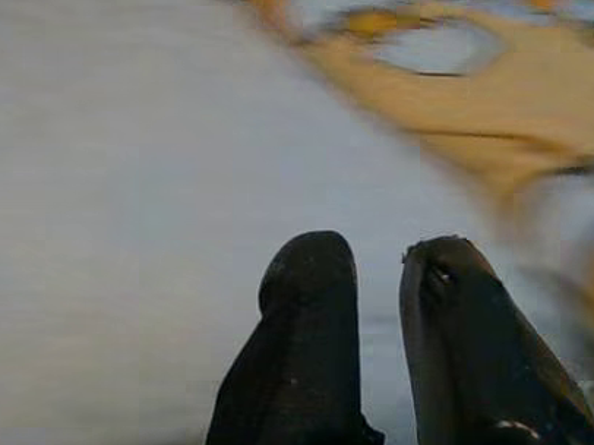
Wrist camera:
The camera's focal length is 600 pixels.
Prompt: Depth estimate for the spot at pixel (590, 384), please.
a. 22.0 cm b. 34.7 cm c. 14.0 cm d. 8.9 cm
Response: b

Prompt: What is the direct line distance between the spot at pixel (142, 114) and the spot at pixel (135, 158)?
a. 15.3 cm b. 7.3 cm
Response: b

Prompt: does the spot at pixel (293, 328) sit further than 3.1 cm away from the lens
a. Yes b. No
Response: a

